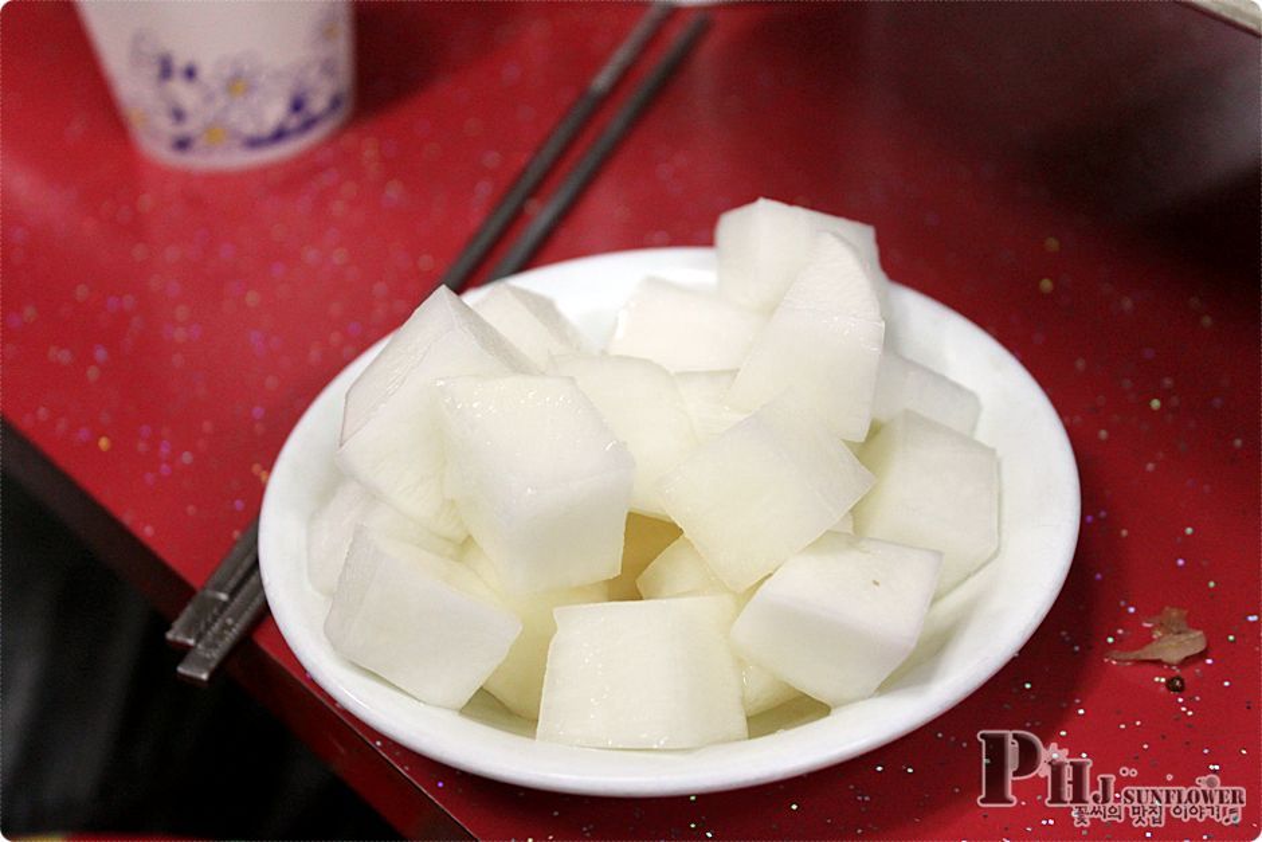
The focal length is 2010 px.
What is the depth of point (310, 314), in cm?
46.7
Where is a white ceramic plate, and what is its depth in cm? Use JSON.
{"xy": [783, 732], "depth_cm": 31.7}
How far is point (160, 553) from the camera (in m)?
0.405
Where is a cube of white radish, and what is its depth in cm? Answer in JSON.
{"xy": [410, 407], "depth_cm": 33.5}
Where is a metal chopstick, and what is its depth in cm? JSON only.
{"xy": [598, 152], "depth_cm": 50.8}
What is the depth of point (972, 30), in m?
0.524
